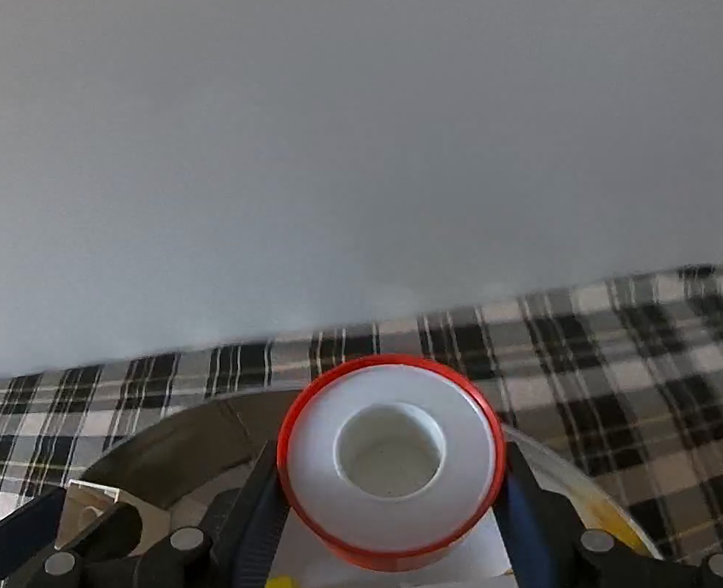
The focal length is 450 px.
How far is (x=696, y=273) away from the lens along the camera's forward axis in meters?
0.278

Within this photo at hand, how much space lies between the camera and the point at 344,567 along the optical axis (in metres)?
0.168

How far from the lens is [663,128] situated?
8.19 inches

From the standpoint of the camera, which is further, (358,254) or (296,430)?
(358,254)

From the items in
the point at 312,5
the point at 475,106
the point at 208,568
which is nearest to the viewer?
the point at 208,568

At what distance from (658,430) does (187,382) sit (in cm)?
28.3

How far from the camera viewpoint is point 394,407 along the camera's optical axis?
0.105 metres

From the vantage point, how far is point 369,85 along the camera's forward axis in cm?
19.3

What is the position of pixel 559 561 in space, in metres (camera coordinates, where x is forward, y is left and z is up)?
(0.062, -0.034, -0.045)

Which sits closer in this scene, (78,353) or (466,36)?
(466,36)

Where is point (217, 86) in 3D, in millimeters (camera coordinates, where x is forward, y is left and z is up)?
(186, 67, 97)

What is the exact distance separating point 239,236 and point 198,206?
28 mm

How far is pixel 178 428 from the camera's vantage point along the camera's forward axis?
16.8 centimetres

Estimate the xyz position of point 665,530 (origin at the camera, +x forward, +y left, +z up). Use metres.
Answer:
(0.157, -0.145, -0.110)

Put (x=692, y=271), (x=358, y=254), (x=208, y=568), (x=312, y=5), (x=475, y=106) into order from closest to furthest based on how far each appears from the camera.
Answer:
(x=208, y=568) → (x=312, y=5) → (x=475, y=106) → (x=358, y=254) → (x=692, y=271)

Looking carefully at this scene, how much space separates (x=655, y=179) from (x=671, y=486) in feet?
0.593

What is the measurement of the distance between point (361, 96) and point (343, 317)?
0.137 meters

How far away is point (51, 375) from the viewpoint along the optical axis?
28.9 cm

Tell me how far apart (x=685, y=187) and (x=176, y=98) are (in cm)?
30.0

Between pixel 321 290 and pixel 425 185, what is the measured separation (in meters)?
0.087

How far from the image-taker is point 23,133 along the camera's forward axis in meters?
0.181

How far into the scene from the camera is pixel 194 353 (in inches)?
11.31

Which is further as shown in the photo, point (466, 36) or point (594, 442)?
point (594, 442)
